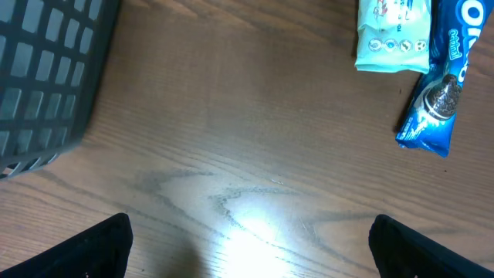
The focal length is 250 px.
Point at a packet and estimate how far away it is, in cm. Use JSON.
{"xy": [394, 30], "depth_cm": 25.8}
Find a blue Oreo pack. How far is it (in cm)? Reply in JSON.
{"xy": [461, 15], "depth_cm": 24.3}
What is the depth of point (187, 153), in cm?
31.1
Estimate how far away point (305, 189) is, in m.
0.308
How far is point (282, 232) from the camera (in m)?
0.311
